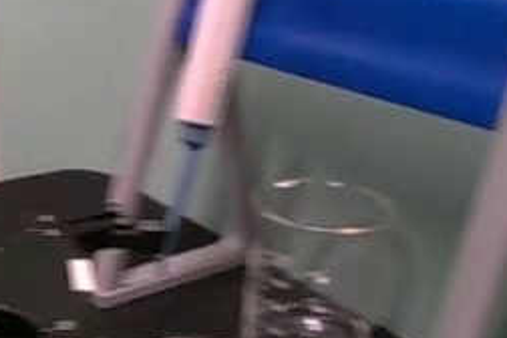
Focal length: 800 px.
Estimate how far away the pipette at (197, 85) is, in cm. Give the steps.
True span ≈ 3.3 cm
Endpoints: (180, 81), (228, 94)
Apparent span = √((228 − 180)² + (94 − 81)²) = 50 px
Distance = focal length × true span ÷ apparent span = 800 × 3.3 ÷ 50 = 52.8 cm
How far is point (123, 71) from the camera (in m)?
0.833
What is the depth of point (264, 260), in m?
0.510
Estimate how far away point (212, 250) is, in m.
0.682
